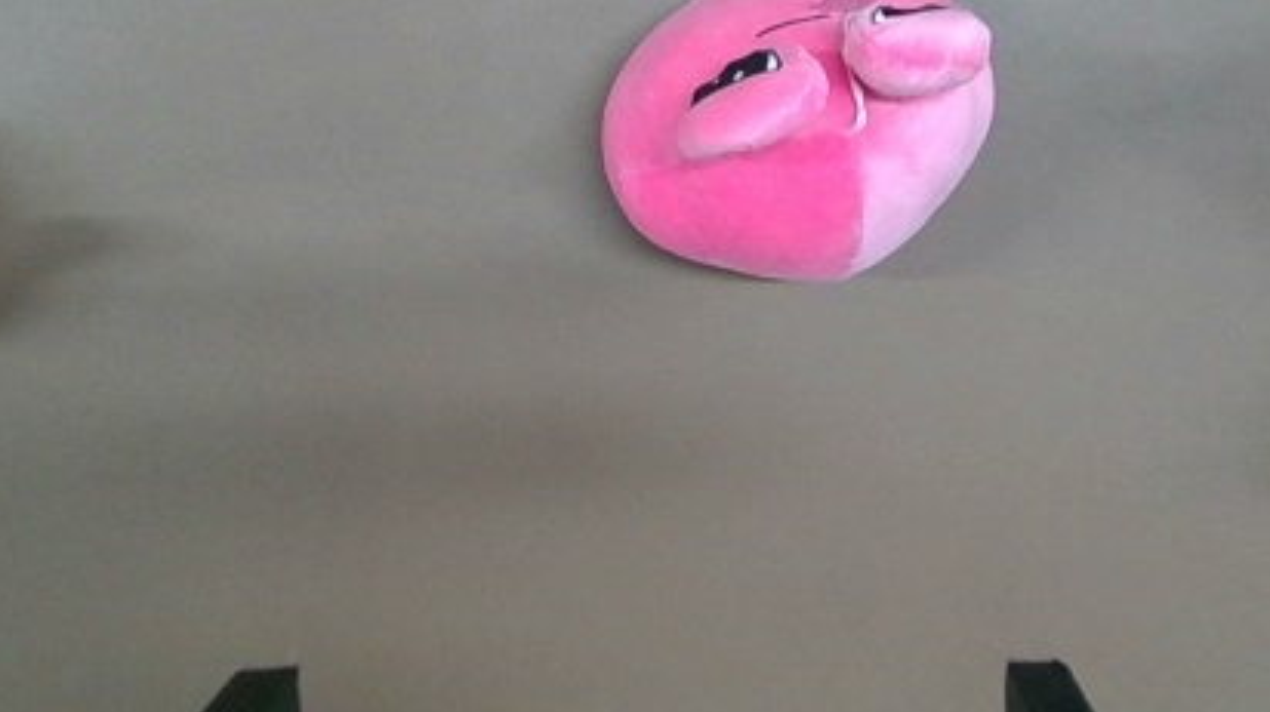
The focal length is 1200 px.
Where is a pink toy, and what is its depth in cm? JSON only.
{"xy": [793, 121], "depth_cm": 46.9}
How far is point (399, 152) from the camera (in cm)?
64.5
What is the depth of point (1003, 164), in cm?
65.2
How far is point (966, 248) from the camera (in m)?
0.66
